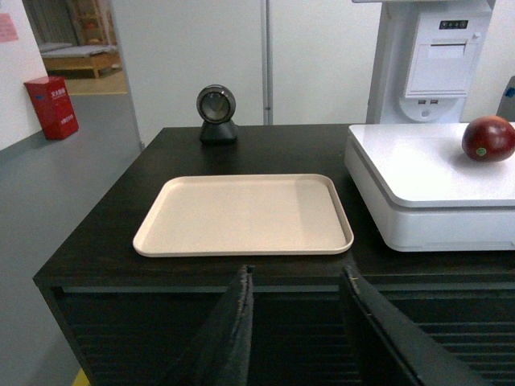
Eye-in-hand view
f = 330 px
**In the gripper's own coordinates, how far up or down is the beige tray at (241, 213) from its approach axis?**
down 8.3 in

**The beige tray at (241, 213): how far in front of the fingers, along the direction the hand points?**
14.1 in

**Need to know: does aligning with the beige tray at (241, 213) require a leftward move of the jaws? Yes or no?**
yes

